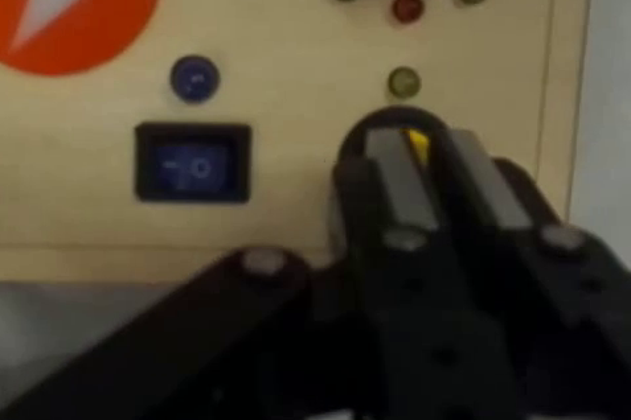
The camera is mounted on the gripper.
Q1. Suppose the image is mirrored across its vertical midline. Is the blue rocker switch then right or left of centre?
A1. right

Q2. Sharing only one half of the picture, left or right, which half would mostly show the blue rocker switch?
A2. left

